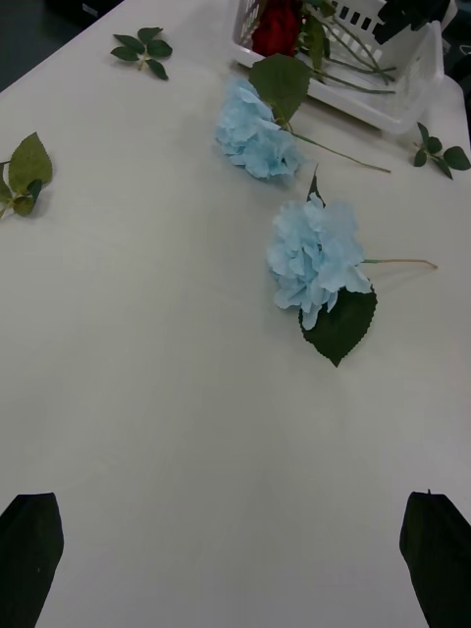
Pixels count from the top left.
* **camera depth of the surface at x=419, y=363 (mm):** 456
* **depth to the surface at x=212, y=113 (mm):** 590
* **measured distance the surface at x=16, y=65 to the surface at x=315, y=10 (mm):** 1559
* **farther-by the surface at x=315, y=10 vs the surface at x=98, y=125 (mm):** 257
* **farther of the surface at x=123, y=183 and the surface at x=210, y=525:** surface at x=123, y=183
* **camera-to-surface at x=16, y=65 distance (mm):** 1704
